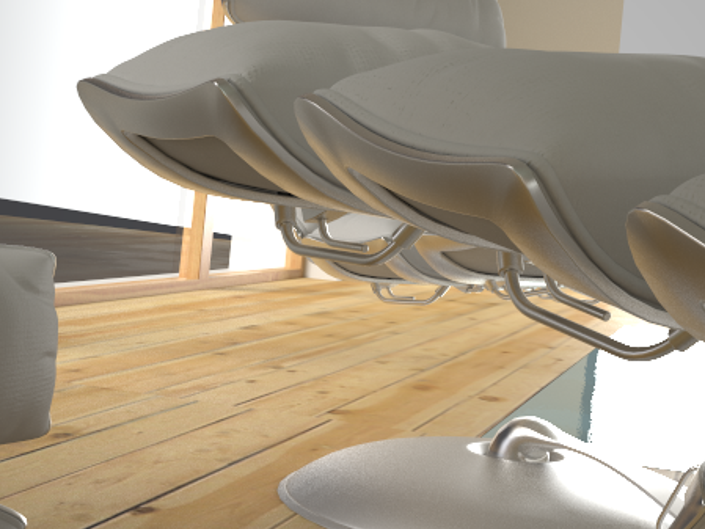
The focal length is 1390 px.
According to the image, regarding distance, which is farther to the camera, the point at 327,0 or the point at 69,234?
the point at 69,234

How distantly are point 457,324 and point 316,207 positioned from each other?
326 centimetres

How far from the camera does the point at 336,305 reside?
416cm

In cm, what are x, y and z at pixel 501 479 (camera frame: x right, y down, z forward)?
(16, 23, 153)

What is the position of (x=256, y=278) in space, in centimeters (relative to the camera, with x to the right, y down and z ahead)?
(-32, 5, 474)

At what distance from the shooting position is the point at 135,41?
12.1 ft

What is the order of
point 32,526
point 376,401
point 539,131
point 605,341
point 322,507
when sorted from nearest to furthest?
1. point 539,131
2. point 605,341
3. point 32,526
4. point 322,507
5. point 376,401

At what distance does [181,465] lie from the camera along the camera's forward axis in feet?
5.68

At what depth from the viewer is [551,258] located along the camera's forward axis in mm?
425

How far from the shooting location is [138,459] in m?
1.75

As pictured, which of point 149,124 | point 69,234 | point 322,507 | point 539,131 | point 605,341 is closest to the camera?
point 539,131

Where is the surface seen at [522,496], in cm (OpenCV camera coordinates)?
(18, 24, 149)

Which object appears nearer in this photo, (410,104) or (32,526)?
(410,104)

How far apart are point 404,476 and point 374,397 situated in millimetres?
875

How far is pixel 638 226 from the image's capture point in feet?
1.21

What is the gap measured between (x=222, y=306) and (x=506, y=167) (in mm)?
3409

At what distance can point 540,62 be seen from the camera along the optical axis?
454 millimetres

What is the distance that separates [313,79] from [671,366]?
2.91 m

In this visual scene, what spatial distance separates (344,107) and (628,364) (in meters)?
2.90

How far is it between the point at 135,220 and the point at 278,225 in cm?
320

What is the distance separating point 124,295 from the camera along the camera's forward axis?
3.77 metres

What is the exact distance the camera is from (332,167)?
19.9 inches

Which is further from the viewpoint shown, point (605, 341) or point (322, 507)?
point (322, 507)
